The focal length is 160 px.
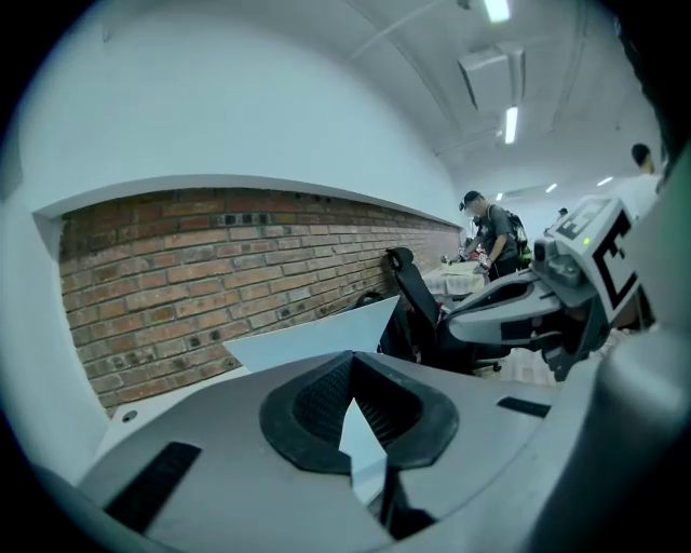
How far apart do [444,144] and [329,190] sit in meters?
2.992

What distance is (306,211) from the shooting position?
74.4 centimetres

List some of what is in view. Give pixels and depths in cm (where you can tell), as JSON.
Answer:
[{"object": "person", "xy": [495, 232]}, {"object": "brick wall", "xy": [216, 281], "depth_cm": 48.7}, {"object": "dark office chair", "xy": [415, 297], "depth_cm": 91.9}]

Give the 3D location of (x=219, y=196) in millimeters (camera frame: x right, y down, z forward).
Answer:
(-474, -299, 489)

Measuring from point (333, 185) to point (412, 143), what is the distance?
1.633 m

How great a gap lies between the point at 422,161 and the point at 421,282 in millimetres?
1548

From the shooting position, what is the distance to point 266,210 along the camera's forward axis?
0.616 m

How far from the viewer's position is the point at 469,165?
8.900 feet

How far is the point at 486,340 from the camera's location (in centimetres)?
11.2

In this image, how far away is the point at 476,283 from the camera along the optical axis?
1167 mm

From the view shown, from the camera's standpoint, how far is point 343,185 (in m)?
0.726

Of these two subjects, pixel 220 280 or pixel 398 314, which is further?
pixel 398 314

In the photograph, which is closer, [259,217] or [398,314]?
[259,217]

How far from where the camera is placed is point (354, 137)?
808mm

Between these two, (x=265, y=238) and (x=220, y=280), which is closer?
(x=220, y=280)

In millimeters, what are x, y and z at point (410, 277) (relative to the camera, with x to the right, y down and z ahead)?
(428, 11, 1031)

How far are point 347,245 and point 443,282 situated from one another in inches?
40.15

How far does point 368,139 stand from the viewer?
2.978ft
